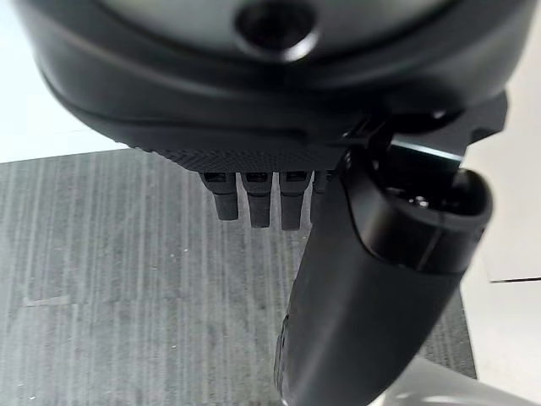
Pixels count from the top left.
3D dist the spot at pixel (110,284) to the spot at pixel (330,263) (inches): 26.5
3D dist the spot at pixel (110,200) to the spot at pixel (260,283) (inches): 16.4
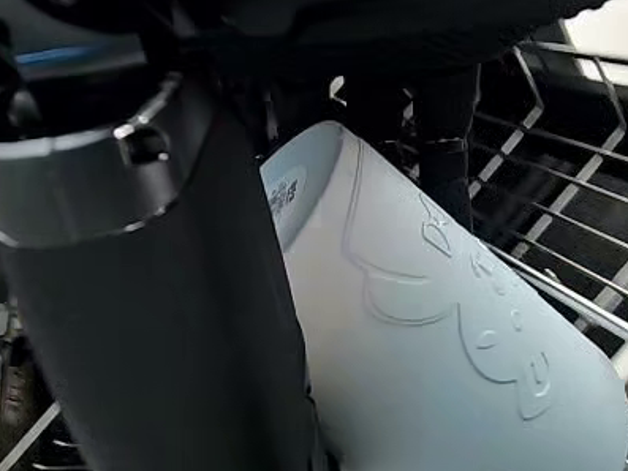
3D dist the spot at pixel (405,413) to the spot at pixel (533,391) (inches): 1.2
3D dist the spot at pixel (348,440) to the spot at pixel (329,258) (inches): 1.6
